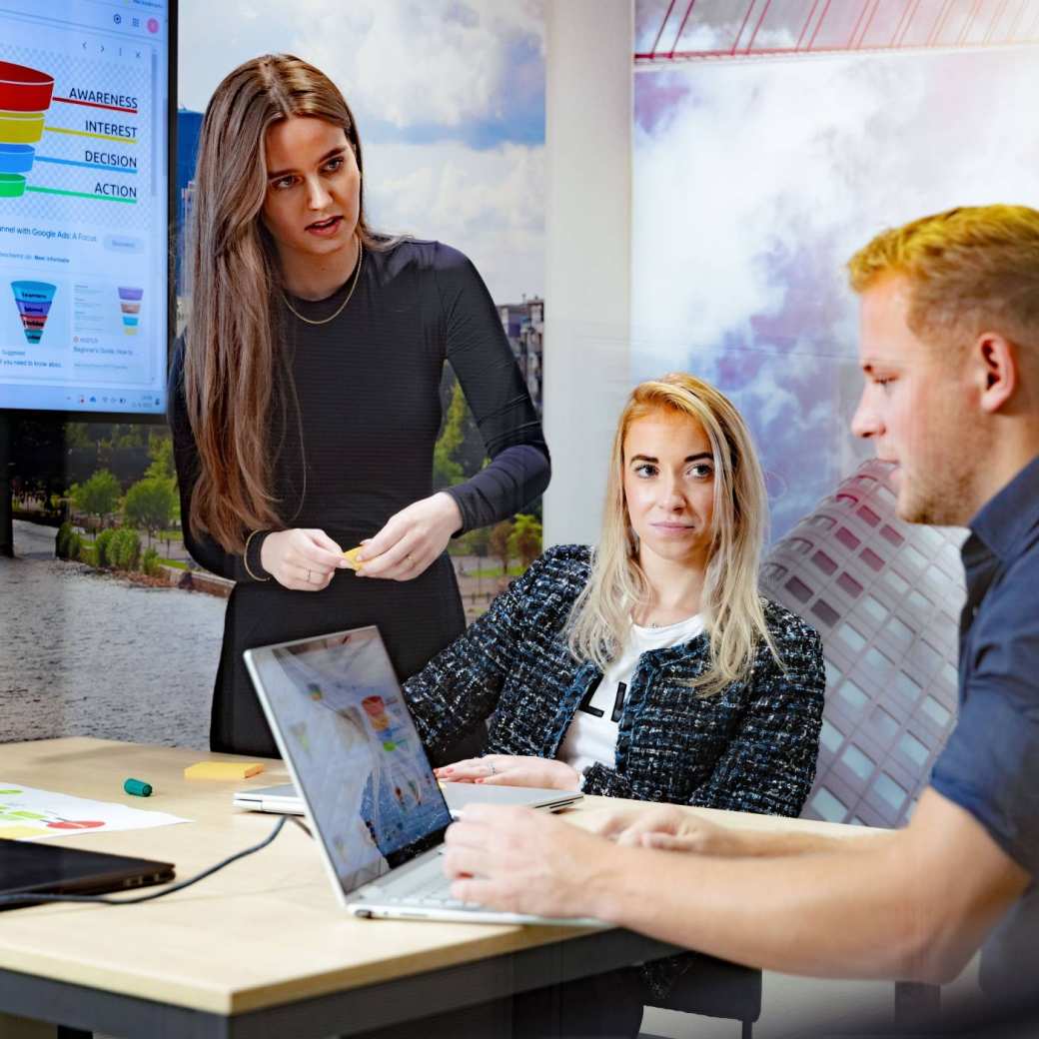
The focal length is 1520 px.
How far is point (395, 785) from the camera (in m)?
1.438
